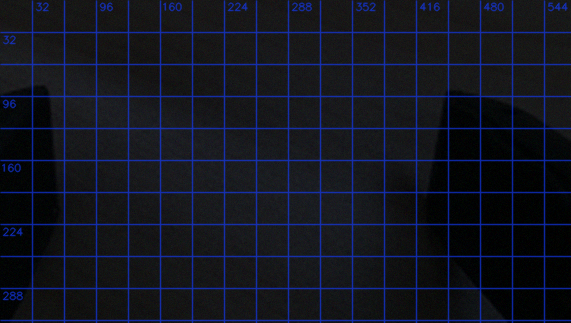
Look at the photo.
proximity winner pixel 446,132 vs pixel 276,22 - Pixel 446,132.
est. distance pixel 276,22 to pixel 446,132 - 5 centimeters.
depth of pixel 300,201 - 11 centimeters.
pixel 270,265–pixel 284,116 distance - 3 centimeters.
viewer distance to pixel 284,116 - 11 centimeters.
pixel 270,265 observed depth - 10 centimeters.
